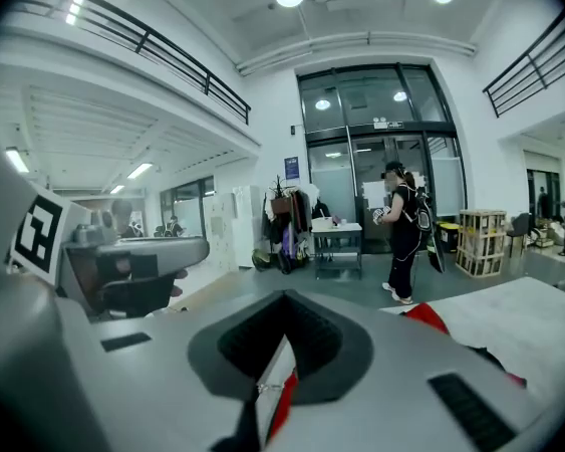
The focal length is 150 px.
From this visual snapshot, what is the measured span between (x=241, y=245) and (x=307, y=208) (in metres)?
1.492

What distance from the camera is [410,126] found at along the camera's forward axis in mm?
2160

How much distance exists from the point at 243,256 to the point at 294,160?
2192 millimetres

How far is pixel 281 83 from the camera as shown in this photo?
2.715m

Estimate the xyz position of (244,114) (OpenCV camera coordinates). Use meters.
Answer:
(-0.868, -2.491, 2.849)

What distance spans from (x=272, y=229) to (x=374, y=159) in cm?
249.4

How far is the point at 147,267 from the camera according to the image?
0.099 meters

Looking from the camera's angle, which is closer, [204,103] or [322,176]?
[204,103]

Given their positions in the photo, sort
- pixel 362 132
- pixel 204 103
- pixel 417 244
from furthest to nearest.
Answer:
pixel 362 132 → pixel 204 103 → pixel 417 244

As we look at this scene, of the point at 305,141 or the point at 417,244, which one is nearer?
the point at 417,244

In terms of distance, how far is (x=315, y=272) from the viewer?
238.7 cm

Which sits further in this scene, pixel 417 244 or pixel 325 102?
pixel 325 102

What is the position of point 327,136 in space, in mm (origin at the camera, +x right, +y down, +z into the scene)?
(952, -1889, 2818)

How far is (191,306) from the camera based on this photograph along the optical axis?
1.816 metres

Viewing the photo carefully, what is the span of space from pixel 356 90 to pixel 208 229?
468.9cm

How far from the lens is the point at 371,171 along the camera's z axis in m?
2.697

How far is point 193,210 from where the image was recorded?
399.4 cm

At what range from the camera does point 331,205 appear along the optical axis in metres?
3.026

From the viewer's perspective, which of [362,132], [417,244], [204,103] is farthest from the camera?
[362,132]

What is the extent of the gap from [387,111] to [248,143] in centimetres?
309.6

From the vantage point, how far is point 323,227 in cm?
220.6

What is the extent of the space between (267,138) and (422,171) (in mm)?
3358

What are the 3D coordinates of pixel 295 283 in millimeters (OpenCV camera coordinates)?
(194, 871, 2221)
